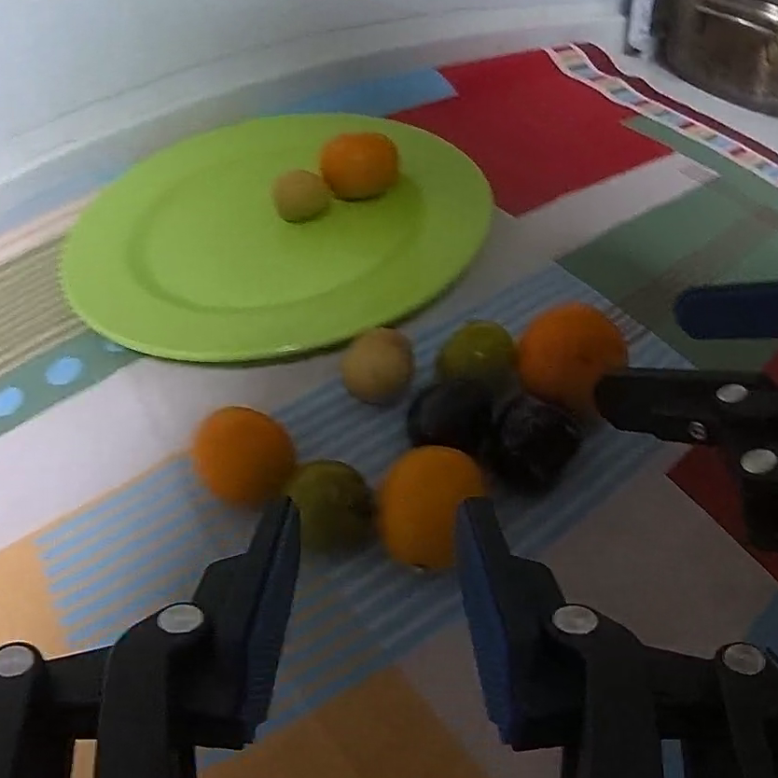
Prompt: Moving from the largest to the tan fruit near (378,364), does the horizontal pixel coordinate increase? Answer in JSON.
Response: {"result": "no"}

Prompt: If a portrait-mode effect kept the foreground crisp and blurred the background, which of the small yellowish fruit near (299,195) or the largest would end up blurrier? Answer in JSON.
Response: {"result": "the small yellowish fruit"}

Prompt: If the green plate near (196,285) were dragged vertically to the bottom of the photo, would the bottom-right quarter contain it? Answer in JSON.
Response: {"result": "no"}

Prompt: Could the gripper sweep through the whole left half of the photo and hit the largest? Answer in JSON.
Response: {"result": "no"}

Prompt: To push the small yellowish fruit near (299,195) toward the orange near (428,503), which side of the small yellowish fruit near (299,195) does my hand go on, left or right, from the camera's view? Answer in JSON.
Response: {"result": "left"}

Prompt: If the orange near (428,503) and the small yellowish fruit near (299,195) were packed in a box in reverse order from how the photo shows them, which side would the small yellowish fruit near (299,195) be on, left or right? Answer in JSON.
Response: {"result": "right"}

